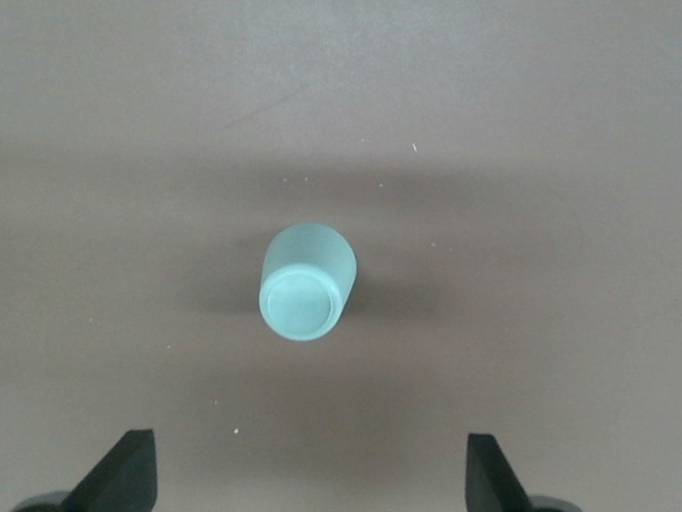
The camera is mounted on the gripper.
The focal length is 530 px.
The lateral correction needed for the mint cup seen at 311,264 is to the left.
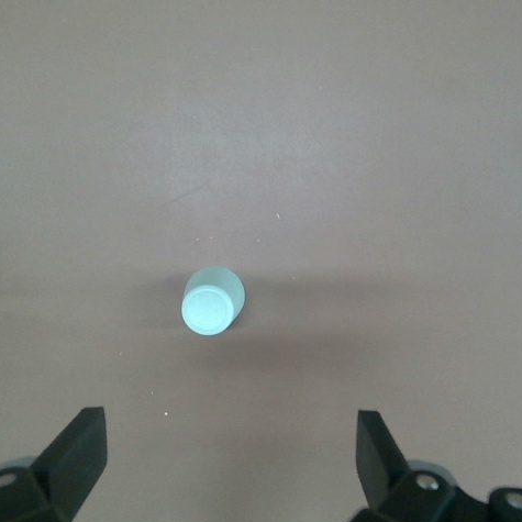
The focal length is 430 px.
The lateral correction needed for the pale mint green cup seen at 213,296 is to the left.
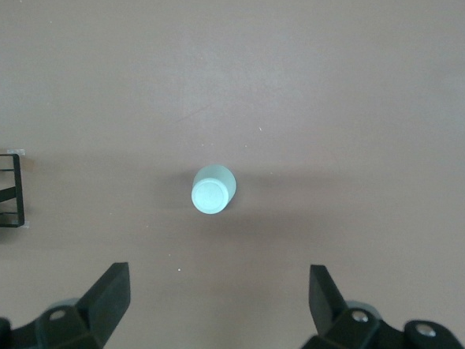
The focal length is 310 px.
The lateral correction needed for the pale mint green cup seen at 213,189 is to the left.
